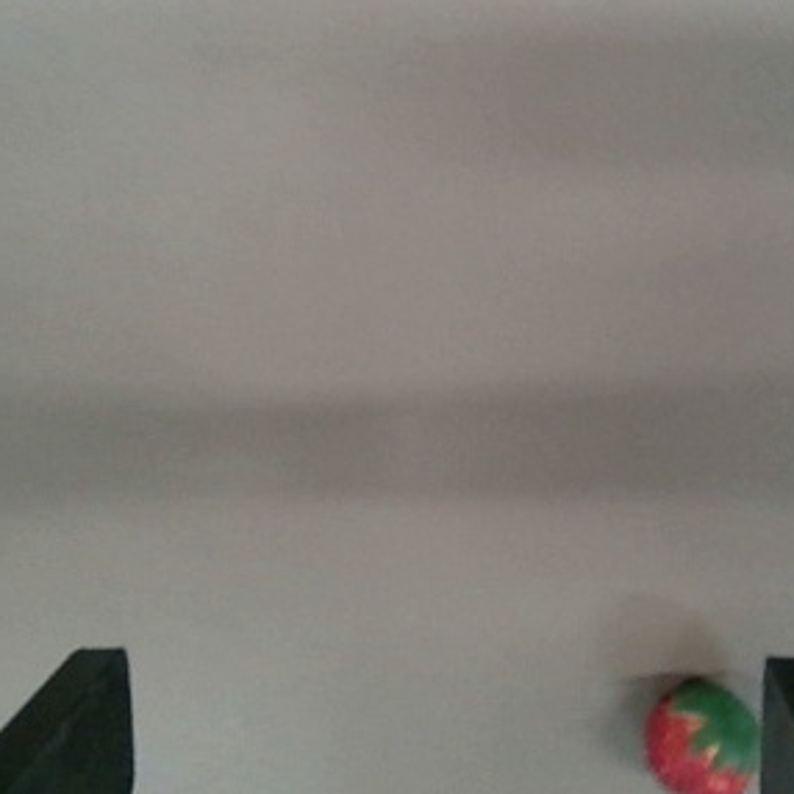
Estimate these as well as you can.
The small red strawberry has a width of three centimetres.
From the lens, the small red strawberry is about twenty-nine centimetres away.
